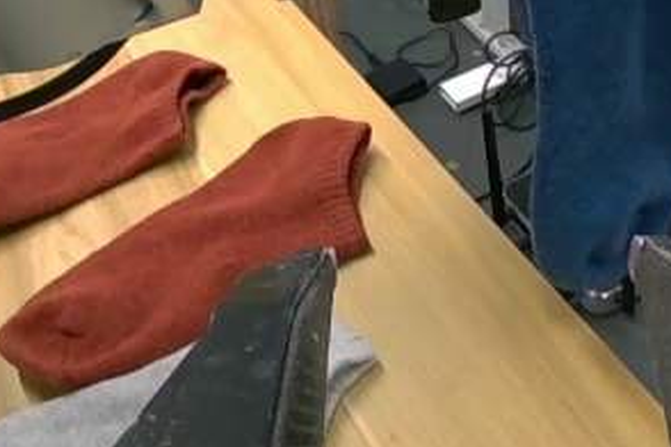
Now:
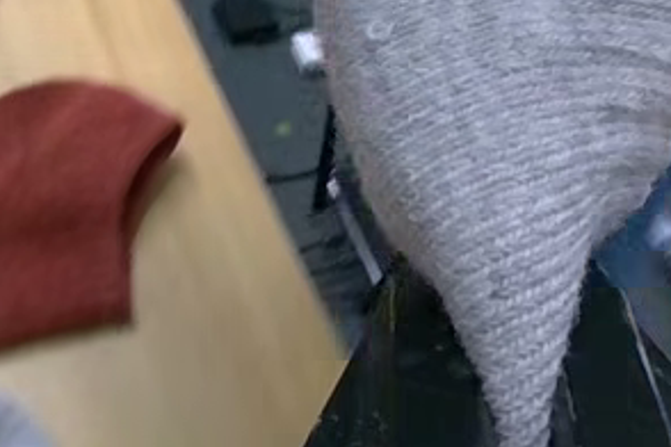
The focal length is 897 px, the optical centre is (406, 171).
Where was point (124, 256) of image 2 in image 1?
[356, 213]
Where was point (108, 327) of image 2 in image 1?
[357, 255]
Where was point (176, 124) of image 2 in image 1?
[366, 128]
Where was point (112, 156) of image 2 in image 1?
[333, 157]
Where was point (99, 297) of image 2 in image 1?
[347, 239]
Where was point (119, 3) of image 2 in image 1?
[308, 68]
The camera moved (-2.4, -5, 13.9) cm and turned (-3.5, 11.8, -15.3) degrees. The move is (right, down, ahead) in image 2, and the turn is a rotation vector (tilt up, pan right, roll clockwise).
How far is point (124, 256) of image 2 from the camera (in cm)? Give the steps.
Match in image 1: (356, 213)
Lens distortion: small
Without the rotation = (356, 213) rotated by (3.5, -11.8, 15.3) degrees = (166, 119)
Disparity in y = 119 - 256 = -137 px
Pixels from centre = 119 - 171 = -52 px
Depth = (focal length · move down - pixels from centre · move ahead) / disparity = (897 · (-5) - (-52) · 13.9) / (-137) = (-4485 - (-722.8)) / (-137) = -3762.2 / (-137) = 27.5 cm
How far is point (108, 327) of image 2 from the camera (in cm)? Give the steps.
Match in image 1: (357, 255)
Lens distortion: small
Without the rotation = (357, 255) rotated by (3.5, -11.8, 15.3) degrees = (156, 161)
Disparity in y = 161 - 327 = -166 px
Pixels from centre = 161 - 171 = -10 px
Depth = (focal length · move down - pixels from centre · move ahead) / disparity = (897 · (-5) - (-10) · 13.9) / (-166) = (-4485 - (-139)) / (-166) = -4346 / (-166) = 26.2 cm
